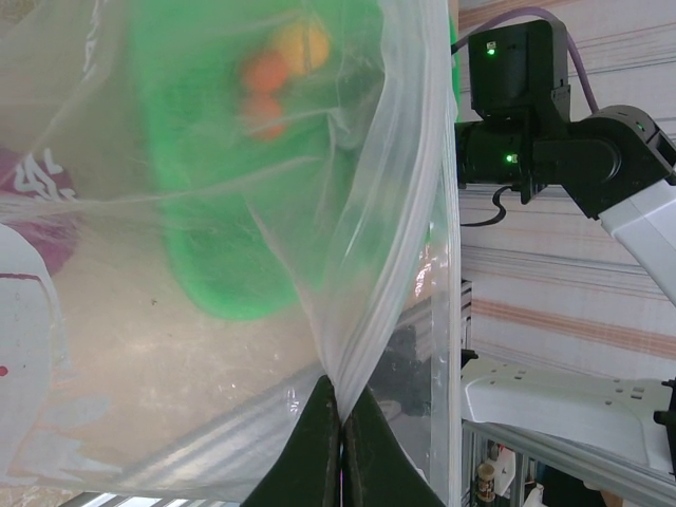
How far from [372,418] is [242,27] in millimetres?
375

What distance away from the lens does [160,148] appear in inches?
13.20

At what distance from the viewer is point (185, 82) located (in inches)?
13.45

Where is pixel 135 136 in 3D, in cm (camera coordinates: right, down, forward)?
(-15.7, -9.0, 32.4)

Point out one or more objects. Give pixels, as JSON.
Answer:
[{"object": "bag film", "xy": [269, 74]}, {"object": "whitish zipper strip", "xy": [454, 349]}]

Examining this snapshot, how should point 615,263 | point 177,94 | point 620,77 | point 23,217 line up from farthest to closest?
point 615,263, point 620,77, point 177,94, point 23,217

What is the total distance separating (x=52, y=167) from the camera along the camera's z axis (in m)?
0.286

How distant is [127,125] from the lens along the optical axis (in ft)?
1.046

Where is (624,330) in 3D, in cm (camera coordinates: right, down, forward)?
(46.1, 12.5, 64.5)

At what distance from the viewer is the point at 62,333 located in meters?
0.301

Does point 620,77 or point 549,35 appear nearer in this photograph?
point 549,35

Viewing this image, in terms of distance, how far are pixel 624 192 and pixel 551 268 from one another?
1.510 ft

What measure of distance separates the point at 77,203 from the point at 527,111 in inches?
13.74

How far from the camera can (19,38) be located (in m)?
0.262

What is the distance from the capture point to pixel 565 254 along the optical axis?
681 millimetres

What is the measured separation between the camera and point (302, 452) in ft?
0.209

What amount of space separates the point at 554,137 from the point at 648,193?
7.5 centimetres

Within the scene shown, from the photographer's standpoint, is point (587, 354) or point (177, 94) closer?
point (177, 94)
